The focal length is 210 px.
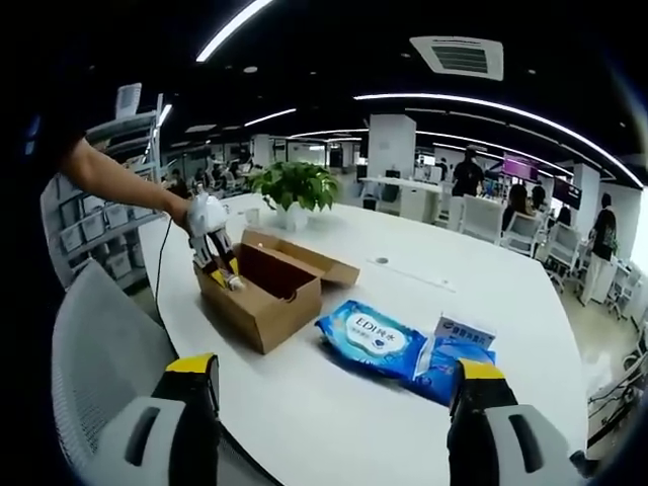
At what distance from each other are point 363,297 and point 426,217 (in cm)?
307.9

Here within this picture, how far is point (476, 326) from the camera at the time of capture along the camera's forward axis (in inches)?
12.21

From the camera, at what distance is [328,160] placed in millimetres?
5332

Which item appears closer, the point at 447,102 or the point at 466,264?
the point at 466,264

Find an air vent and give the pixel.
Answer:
[458,58]

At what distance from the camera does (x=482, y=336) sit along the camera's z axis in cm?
29.7

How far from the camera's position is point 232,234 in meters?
0.86

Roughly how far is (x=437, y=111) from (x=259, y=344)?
5844 mm

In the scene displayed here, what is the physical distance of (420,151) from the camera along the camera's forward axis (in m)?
5.40

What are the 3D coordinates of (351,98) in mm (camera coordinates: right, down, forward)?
(413, -3685, 3869)

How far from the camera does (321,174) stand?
84.0 centimetres

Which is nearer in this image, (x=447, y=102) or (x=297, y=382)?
(x=297, y=382)

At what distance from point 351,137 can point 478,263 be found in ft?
19.18

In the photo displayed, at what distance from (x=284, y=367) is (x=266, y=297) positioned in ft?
0.66

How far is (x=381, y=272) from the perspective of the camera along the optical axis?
60.2cm

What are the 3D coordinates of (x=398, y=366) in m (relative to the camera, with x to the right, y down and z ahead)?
(0.098, 0.160, 0.285)

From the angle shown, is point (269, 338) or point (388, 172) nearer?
point (269, 338)

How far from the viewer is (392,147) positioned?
508.3cm
